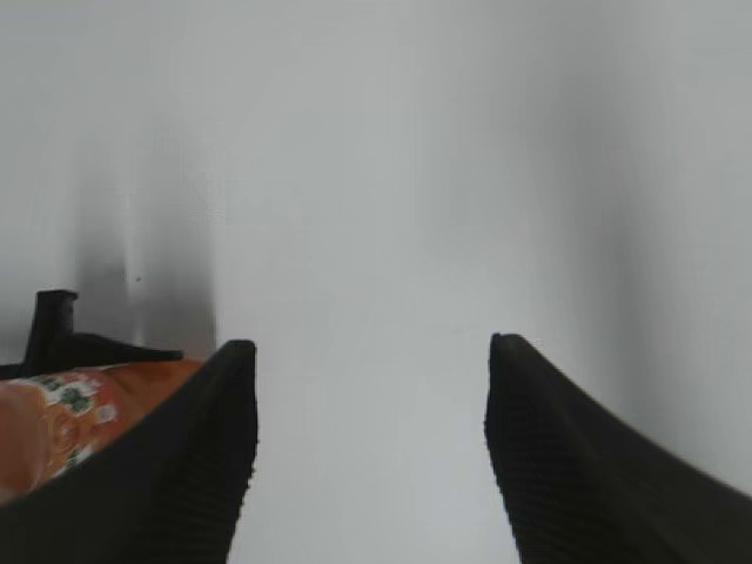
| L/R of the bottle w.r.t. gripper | left |
